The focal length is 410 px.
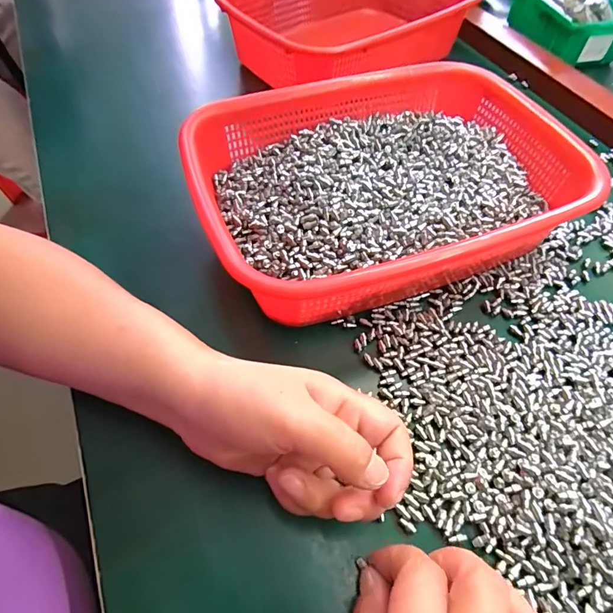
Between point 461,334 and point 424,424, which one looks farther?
point 461,334

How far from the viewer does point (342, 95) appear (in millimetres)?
453

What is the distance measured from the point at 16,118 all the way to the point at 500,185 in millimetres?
854

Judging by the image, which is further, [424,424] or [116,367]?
[424,424]

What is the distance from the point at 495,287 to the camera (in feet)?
1.038

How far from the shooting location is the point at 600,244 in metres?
0.348

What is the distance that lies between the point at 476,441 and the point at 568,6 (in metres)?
0.575

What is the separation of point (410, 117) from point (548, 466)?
1.015ft

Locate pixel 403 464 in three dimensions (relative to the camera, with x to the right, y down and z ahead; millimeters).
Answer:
(47, 76, 196)

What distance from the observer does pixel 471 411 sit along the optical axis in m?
0.259

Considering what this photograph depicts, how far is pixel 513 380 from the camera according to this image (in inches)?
10.75

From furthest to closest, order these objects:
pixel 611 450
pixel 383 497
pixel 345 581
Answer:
pixel 611 450, pixel 345 581, pixel 383 497

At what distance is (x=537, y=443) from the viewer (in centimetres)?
24.1

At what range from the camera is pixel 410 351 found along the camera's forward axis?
285 mm

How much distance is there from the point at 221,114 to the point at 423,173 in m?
0.171

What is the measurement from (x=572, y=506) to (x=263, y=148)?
33.6cm

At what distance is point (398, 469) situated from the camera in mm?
193

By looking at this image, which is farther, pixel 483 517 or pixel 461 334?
pixel 461 334

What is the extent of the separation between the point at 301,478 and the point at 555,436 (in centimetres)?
16.1

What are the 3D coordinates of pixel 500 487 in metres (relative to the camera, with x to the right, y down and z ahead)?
(0.111, 0.103, 0.232)

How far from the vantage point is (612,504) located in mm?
220

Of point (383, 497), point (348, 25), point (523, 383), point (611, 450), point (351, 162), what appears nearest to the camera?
point (383, 497)

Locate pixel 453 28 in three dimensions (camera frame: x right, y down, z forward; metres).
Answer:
(0.177, -0.335, 0.487)
